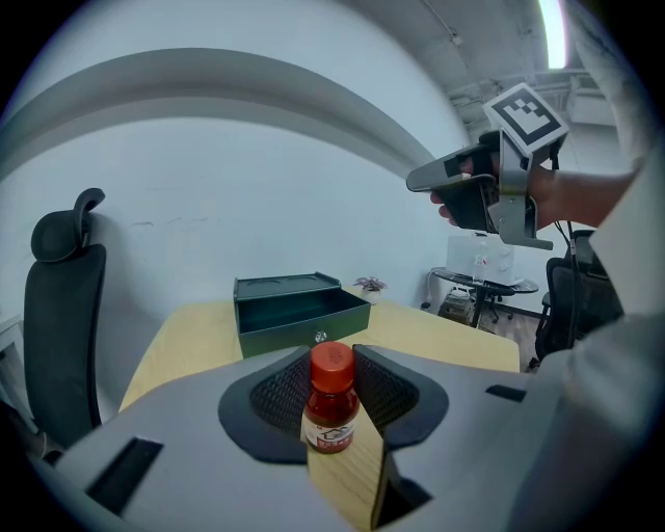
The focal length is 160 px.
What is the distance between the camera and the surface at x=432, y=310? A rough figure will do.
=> ~137 centimeters
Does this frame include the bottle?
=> yes
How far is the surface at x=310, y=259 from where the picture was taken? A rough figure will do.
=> ~58 centimeters
